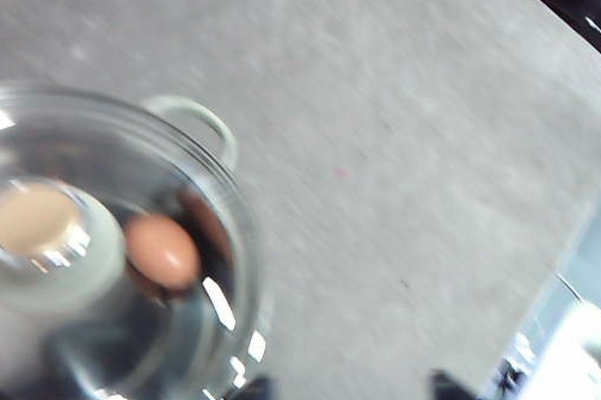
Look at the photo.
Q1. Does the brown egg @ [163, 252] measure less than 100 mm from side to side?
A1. yep

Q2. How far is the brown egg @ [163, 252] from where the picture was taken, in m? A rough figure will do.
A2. Close to 0.39 m.

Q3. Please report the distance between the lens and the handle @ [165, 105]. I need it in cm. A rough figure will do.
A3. Looks like 38 cm.

